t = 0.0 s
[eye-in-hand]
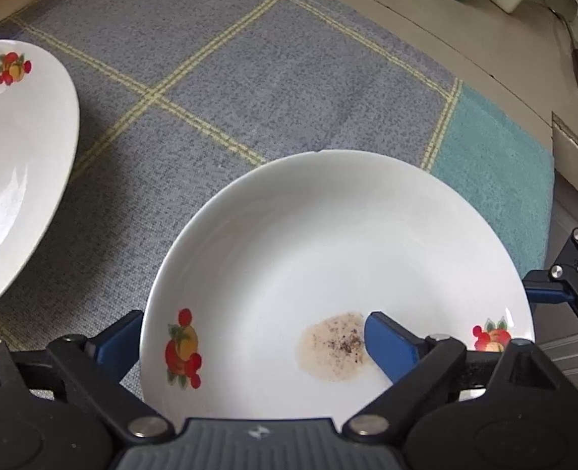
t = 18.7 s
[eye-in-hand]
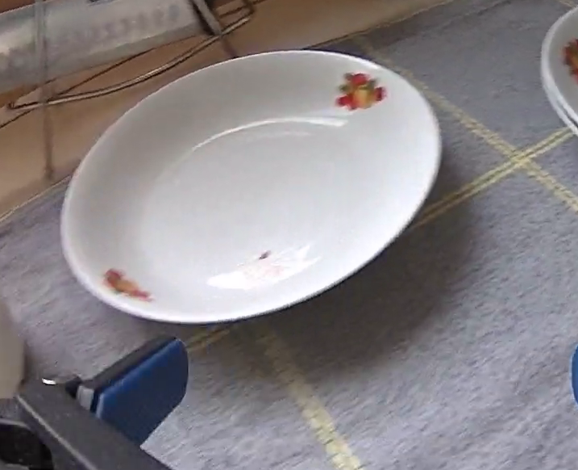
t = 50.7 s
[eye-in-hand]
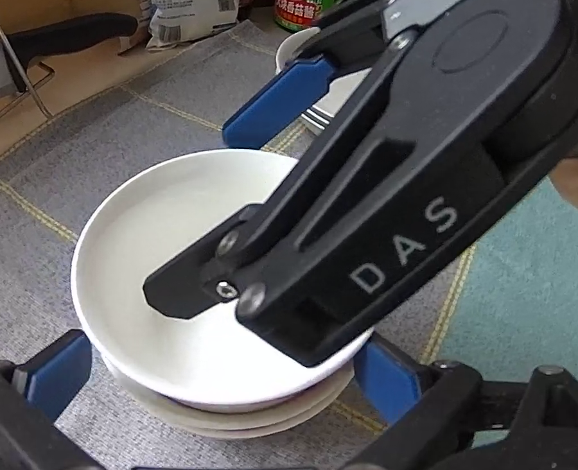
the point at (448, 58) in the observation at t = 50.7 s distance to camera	8.1 centimeters
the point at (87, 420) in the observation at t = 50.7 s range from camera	19.8 centimeters
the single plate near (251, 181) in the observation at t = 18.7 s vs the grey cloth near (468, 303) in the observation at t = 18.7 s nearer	the grey cloth
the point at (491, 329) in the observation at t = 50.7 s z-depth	26.7 centimeters
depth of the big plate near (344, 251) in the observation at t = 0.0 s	16.9 centimeters
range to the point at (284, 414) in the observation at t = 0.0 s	14.3 centimeters
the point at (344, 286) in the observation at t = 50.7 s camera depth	7.8 centimeters
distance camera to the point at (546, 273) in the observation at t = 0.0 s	17.2 centimeters
